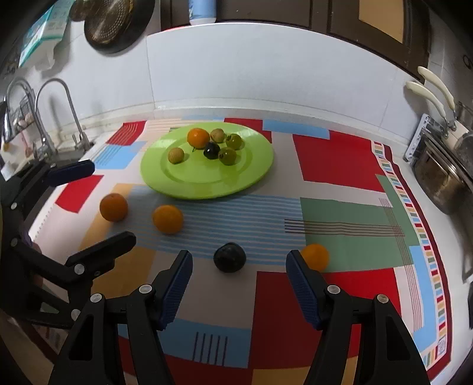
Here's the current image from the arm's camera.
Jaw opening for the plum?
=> 30 millimetres.
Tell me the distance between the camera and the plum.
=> 159 millimetres.
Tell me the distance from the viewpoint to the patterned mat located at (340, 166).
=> 301 millimetres.
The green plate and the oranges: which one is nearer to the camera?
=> The oranges.
